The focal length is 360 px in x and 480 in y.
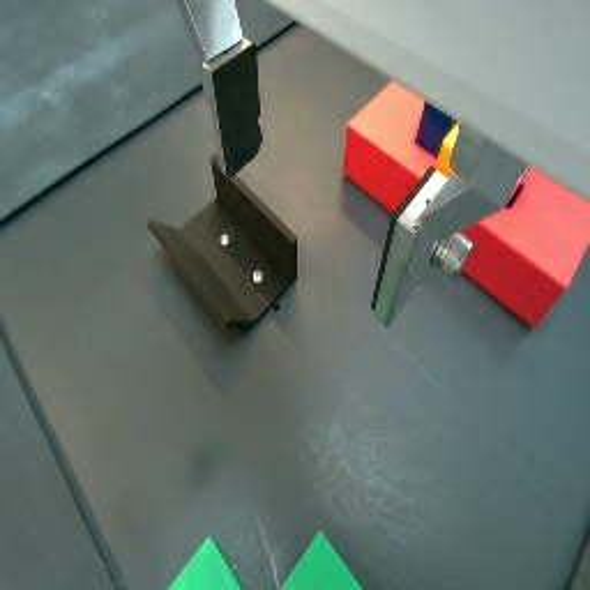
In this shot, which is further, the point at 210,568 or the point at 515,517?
the point at 515,517

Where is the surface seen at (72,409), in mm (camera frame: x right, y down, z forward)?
(-186, 74, 307)

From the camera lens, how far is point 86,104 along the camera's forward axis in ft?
1.399

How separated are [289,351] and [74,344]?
201mm

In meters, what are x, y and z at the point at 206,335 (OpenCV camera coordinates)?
(-0.077, 0.029, 0.337)

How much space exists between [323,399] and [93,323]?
22.5 cm

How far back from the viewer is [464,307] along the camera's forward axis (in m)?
0.348

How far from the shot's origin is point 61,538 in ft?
0.816

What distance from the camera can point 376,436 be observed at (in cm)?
29.6

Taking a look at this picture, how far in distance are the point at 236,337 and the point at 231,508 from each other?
0.112m

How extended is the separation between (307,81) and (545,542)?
0.467 meters

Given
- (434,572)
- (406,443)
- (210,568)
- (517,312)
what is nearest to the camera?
(210,568)

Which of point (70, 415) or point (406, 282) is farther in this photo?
point (70, 415)

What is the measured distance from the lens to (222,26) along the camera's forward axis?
0.145 metres

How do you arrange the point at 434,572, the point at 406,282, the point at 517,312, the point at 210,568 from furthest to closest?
1. the point at 517,312
2. the point at 434,572
3. the point at 210,568
4. the point at 406,282

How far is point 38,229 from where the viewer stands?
0.394 m

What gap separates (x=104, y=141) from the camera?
1.432ft

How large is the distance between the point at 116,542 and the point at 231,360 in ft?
0.444

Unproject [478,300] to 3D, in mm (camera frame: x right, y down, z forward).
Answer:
(186, 5, 351)

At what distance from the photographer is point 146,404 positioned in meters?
0.309

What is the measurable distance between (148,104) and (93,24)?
0.088 metres

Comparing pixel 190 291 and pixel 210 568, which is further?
pixel 190 291

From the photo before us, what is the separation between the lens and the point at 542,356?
0.325m
